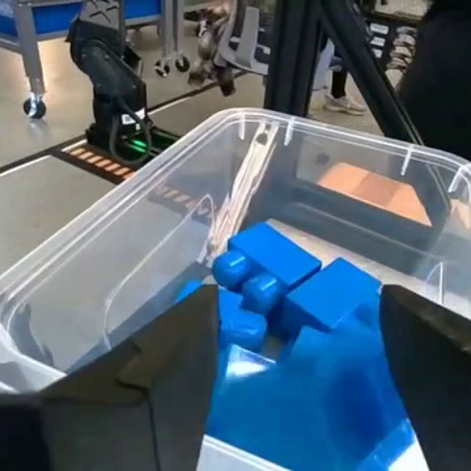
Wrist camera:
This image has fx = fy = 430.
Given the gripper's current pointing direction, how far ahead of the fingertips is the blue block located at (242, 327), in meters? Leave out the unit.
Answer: 0.132
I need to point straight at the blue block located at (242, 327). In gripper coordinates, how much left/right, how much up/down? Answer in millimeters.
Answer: left by 20, down by 91
